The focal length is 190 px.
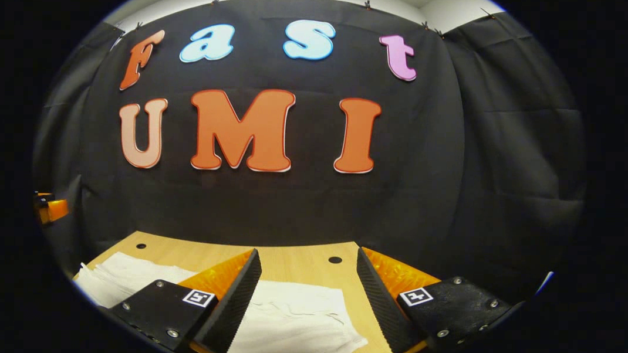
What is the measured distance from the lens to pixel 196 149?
0.546 metres

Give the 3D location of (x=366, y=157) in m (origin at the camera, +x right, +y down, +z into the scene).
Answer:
(0.203, -0.082, 0.701)

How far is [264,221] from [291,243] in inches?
6.35

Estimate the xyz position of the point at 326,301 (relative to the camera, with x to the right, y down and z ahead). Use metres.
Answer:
(0.039, 0.387, 0.406)

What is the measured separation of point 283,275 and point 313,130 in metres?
0.570

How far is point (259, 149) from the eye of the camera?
23.34 inches

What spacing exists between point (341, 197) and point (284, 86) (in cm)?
51.2

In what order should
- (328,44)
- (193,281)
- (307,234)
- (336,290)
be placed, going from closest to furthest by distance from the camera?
(193,281) < (336,290) < (328,44) < (307,234)

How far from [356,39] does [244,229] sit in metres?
0.992

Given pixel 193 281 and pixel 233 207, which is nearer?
pixel 193 281

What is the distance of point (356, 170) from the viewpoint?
0.706 m

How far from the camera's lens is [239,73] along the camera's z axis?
50.9 cm

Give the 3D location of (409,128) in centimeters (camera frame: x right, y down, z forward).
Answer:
(41.6, -23.1, 71.6)

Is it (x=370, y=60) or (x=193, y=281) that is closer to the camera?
(x=193, y=281)

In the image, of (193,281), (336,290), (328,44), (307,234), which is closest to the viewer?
(193,281)

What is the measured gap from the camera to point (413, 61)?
0.632 metres

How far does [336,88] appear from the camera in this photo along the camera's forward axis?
23.61 inches

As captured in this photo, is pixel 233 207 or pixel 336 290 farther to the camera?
pixel 233 207

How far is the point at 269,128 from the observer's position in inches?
22.94

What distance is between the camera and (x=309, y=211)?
717 millimetres

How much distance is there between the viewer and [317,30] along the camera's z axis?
0.519 metres

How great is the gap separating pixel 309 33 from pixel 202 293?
2.694 ft

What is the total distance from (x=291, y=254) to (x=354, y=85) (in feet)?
2.555
